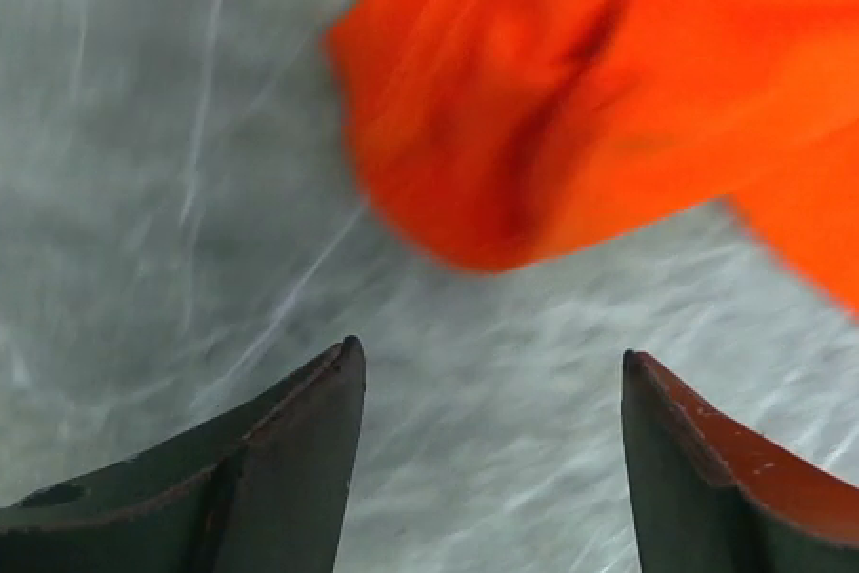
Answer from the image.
Input: How much farther forward along the tool axis is the orange cloth at (x=848, y=23) than the fingertips? A rough figure will do. Use a full sentence.
Output: The axial distance from the jaws to the orange cloth at (x=848, y=23) is 10 cm.
Input: What lateral correction lines the TCP up with the orange cloth at (x=848, y=23)? A rough figure will do. Use a full sentence.
Output: The sideways correction needed to align the end effector with the orange cloth at (x=848, y=23) is 9 cm to the right.
